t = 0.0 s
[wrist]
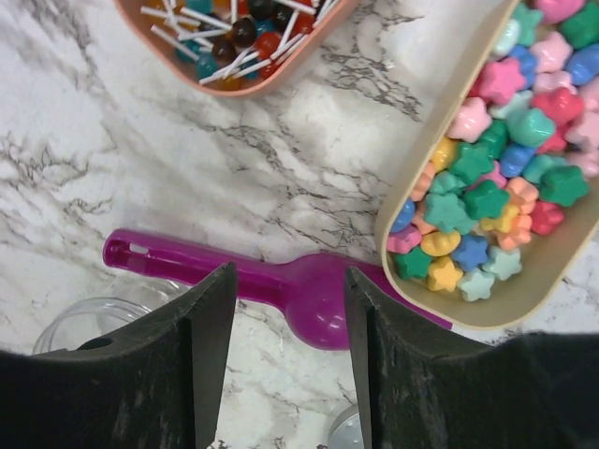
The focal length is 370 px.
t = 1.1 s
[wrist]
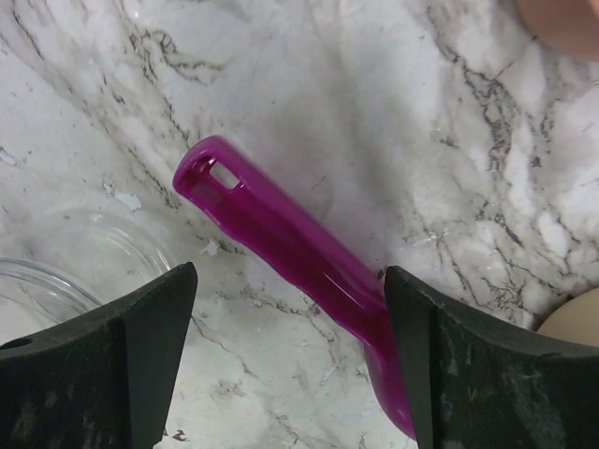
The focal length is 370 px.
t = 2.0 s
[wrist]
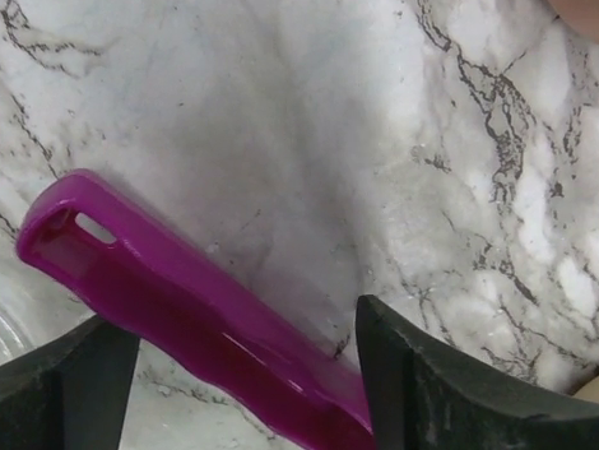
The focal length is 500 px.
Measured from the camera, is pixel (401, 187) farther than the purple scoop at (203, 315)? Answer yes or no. yes
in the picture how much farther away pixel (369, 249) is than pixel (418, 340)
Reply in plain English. The range offset of pixel (369, 249) beyond pixel (418, 340) is 4.4 cm.
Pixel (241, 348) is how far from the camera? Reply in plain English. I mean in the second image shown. In camera coordinates, pixel (241, 348) has a depth of 19.2 cm.
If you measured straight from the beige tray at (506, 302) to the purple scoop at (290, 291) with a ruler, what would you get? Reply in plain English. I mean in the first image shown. The segment joining the beige tray at (506, 302) and the purple scoop at (290, 291) has a length of 13.3 cm.
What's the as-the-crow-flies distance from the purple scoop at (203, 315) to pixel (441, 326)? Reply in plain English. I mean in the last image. The 3D distance between the purple scoop at (203, 315) and pixel (441, 326) comes to 8.1 cm.
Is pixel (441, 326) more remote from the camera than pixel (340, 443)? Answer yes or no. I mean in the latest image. yes
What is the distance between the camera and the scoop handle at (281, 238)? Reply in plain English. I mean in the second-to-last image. The depth at the scoop handle at (281, 238) is 13.2 cm.
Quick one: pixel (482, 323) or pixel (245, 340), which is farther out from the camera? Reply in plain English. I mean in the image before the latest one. Of pixel (245, 340) and pixel (482, 323), the one farther from the camera is pixel (245, 340).
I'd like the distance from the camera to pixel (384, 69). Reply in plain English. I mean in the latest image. Looking through the camera, pixel (384, 69) is about 12.9 cm away.
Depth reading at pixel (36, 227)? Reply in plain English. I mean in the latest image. Pixel (36, 227) appears at a camera distance of 10.9 cm.
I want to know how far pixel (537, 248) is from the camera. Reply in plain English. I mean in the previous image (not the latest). Pixel (537, 248) is at a depth of 15.9 cm.
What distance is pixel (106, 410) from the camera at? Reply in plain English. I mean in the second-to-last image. From the lens, pixel (106, 410) is about 8.4 cm away.
